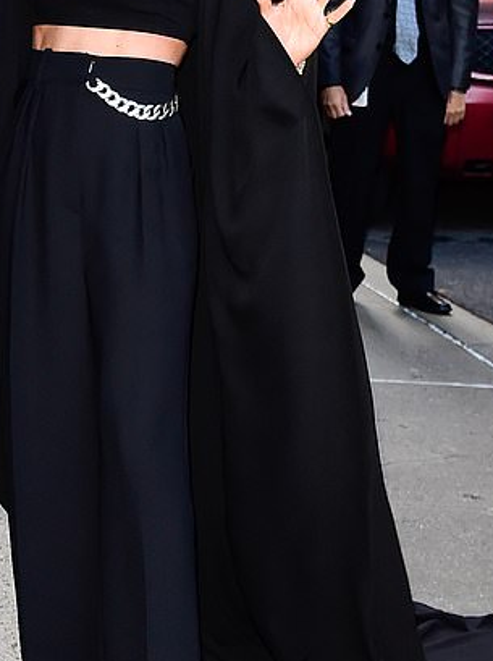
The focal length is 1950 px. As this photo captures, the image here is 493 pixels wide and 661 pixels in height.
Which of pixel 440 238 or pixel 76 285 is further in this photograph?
pixel 440 238

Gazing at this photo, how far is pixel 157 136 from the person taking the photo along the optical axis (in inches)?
135

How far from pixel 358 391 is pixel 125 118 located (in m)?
0.65

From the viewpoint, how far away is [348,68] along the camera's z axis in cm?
822

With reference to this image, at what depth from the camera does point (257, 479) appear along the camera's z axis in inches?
141

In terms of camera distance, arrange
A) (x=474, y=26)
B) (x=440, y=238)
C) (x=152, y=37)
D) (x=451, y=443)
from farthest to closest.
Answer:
(x=440, y=238) > (x=474, y=26) > (x=451, y=443) > (x=152, y=37)

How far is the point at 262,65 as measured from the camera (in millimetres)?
3369

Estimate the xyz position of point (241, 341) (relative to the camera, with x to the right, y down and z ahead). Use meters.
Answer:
(-0.01, 0.02, 3.50)

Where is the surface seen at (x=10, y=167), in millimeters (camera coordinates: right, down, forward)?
(-420, -291, 3461)

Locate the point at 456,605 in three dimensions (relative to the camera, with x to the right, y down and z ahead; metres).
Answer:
(0.50, 0.65, 4.62)

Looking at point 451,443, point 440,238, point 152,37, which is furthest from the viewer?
point 440,238

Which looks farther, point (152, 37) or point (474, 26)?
point (474, 26)

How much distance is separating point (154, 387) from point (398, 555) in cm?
64

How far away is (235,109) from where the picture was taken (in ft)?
11.2

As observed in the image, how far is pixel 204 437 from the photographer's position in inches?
147

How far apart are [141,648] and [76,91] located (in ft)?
3.18

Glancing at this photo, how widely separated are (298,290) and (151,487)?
1.43ft

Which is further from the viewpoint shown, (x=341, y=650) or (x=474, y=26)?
(x=474, y=26)

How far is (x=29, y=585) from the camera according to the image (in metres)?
3.43

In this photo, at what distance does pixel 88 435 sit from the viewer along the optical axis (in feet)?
11.2

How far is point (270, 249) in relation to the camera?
3.42 m

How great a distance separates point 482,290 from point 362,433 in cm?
582

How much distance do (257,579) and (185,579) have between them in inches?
13.1
